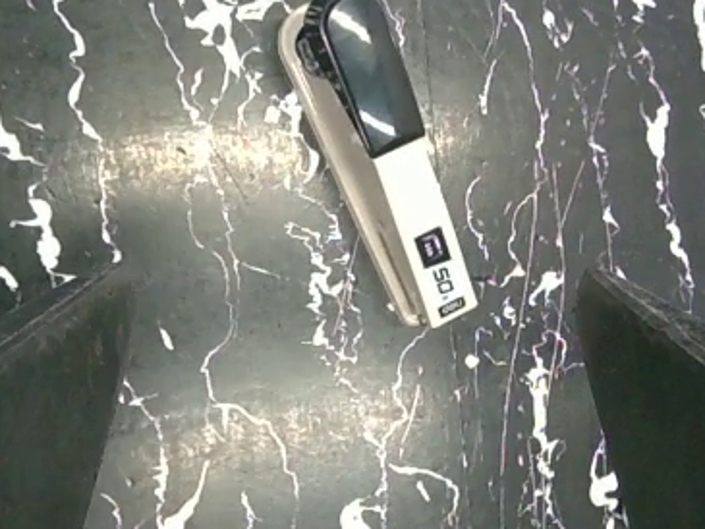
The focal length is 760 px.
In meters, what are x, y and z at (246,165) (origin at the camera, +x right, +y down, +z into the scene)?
(-0.047, -0.044, 0.333)

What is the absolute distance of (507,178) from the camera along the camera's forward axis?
0.37 m

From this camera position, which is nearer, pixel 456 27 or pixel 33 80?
pixel 33 80

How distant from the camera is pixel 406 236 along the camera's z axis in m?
0.31

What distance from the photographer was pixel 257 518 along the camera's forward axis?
0.35 m

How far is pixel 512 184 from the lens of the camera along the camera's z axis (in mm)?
368

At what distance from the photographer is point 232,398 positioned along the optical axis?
1.114ft

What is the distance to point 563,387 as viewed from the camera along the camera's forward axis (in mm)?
384

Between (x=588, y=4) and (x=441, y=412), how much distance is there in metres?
0.22

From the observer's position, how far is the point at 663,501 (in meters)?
0.11

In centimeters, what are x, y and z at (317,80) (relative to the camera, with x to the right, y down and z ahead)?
(-1.5, -8.1, 32.5)

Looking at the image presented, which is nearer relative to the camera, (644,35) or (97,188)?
(97,188)

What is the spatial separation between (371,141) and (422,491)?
0.567 feet

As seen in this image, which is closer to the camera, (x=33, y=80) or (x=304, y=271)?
(x=33, y=80)

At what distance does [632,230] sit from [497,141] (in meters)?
0.09

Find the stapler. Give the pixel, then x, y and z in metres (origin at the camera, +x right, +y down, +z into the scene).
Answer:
(383, 161), at (0.012, -0.041, 0.299)

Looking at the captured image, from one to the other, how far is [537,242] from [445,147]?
6.7 cm

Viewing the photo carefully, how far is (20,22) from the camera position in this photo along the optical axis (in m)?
0.30
